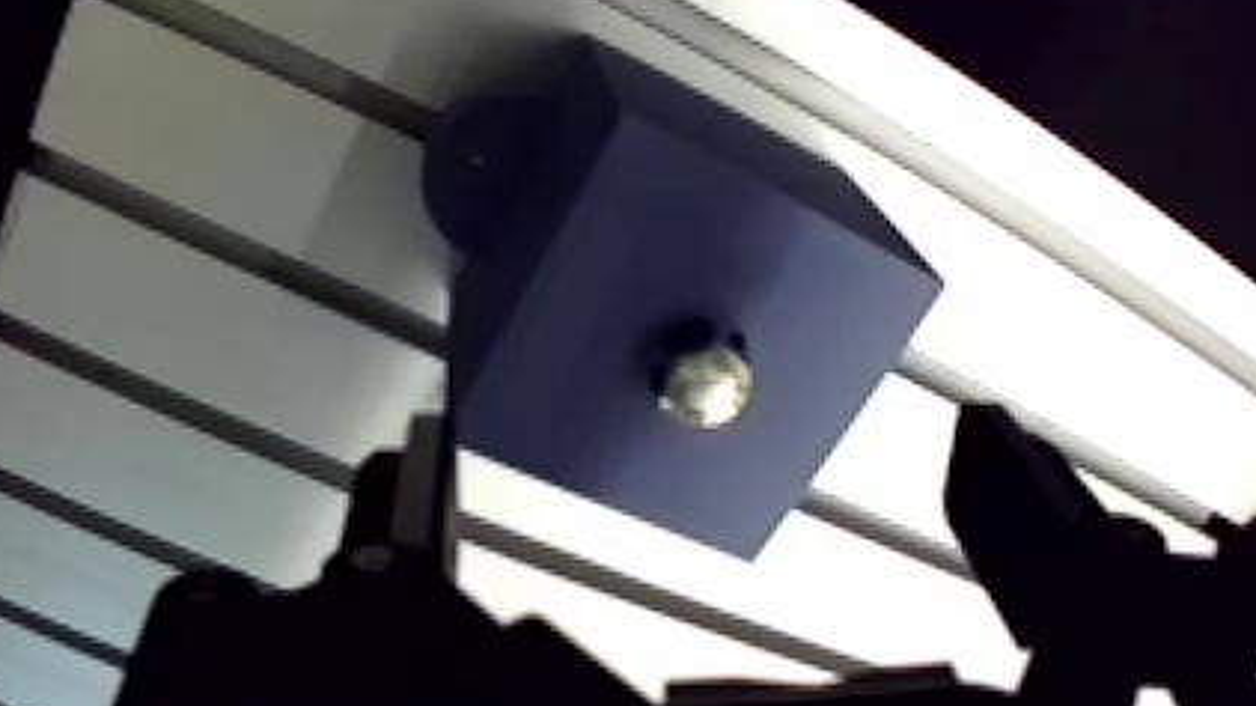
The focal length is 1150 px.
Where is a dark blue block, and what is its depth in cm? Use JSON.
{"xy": [644, 218], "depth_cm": 20.7}
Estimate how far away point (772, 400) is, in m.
0.224
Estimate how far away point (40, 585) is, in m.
0.329
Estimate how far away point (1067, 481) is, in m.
0.140
